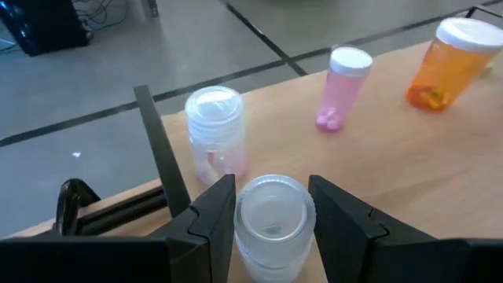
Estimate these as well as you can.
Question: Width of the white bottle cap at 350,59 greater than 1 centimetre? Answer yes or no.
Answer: yes

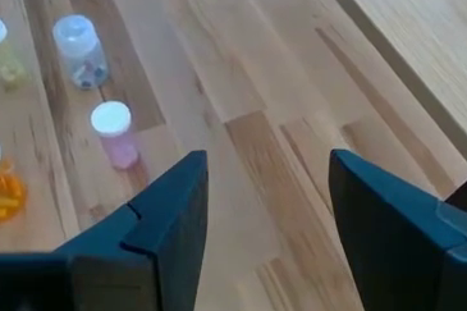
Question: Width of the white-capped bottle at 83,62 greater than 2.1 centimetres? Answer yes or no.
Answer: yes

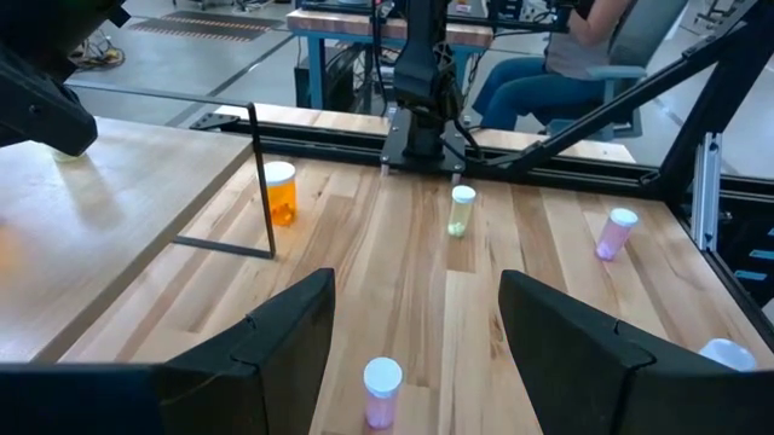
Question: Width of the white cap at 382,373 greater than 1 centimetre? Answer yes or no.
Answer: yes

